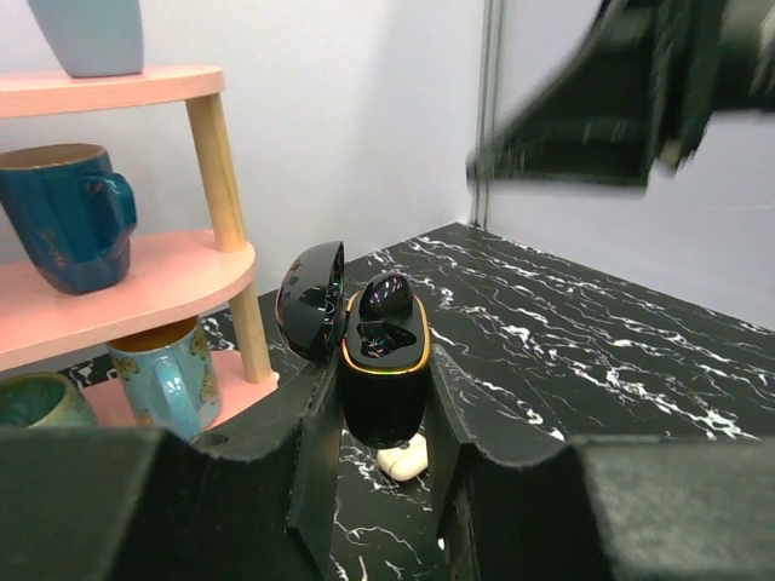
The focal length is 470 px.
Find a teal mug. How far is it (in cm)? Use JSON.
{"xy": [162, 363], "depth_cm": 41.2}
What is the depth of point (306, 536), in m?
0.07
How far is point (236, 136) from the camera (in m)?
0.67
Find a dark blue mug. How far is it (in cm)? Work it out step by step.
Location: (70, 211)
Edges: (14, 227), (135, 209)
Size in the image = √((135 − 14)² + (227 − 209)²) = 122 px
Actual size ≈ 9.2 cm
Depth = focal length × actual size / size in the image = 470 × 9.2 / 122 = 35.4 cm
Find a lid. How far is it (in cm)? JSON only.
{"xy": [310, 315], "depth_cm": 10.9}
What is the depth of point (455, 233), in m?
1.00
